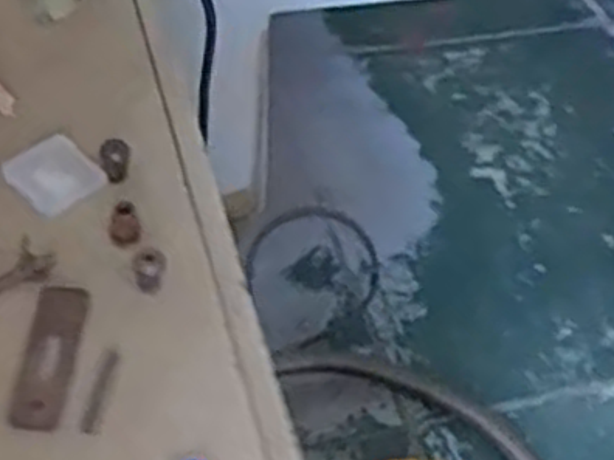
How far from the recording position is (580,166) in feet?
7.106

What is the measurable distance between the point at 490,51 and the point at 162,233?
1823 millimetres

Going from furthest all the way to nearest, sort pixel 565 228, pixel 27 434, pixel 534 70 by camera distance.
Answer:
pixel 534 70
pixel 565 228
pixel 27 434

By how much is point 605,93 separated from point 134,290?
1.842 metres

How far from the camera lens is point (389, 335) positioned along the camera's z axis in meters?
1.837

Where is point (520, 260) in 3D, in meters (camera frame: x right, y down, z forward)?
(0.401, 0.058, 1.976)

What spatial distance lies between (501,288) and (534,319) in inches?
3.25

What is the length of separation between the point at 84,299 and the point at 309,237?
4.082 ft

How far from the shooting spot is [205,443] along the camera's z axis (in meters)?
0.620

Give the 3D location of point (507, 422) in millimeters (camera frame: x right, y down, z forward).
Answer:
(332, 318, 1743)

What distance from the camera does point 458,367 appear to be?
181.5 cm

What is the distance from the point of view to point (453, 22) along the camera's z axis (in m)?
2.496

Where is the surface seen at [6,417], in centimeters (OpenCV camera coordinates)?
(-17.4, 10.9, 62.3)

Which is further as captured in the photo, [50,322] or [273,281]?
[273,281]

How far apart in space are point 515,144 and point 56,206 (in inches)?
62.32

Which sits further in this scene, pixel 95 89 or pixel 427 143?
pixel 427 143

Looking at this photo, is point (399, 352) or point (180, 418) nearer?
point (180, 418)

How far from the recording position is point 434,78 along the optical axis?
2284 mm

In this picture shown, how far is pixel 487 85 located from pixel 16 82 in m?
1.636

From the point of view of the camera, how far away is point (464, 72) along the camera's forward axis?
2.328 metres

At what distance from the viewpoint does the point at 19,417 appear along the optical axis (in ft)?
2.030

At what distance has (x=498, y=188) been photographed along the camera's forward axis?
2.079 metres

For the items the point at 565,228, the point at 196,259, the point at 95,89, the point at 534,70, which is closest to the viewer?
the point at 196,259
